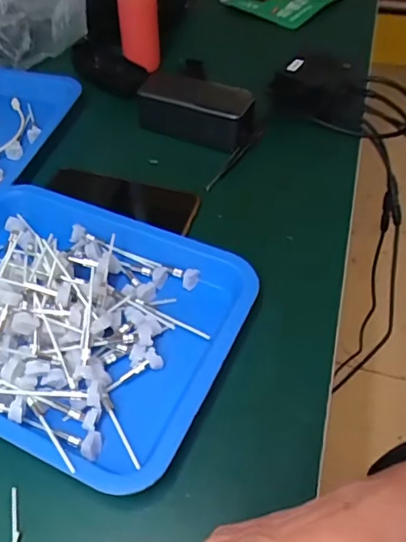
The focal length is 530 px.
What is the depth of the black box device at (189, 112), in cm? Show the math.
Edge pixels: (137, 99), (252, 124)
Actual size ~ 13.5 cm
Size in pixels = sqrt((252 - 137)**2 + (124 - 99)**2) = 118 px
Depth = focal length * actual size / size in pixels = 530 * 13.5 / 118 = 60.6 cm
